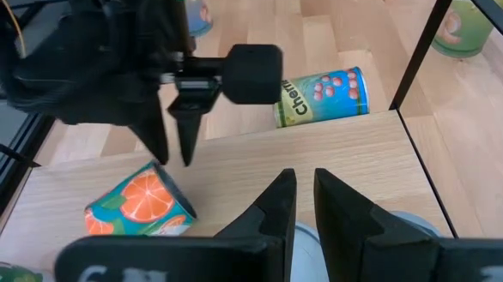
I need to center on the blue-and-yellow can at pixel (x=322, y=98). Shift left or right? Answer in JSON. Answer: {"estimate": "right"}
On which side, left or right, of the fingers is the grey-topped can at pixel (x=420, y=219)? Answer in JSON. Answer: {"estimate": "right"}
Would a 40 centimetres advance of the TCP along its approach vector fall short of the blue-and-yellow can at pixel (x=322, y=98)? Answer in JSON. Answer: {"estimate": false}
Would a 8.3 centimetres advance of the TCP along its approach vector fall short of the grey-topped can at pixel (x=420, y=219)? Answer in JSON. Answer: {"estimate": false}
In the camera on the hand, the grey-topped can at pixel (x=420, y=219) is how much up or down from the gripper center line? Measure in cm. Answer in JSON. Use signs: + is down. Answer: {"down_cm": 6.7}
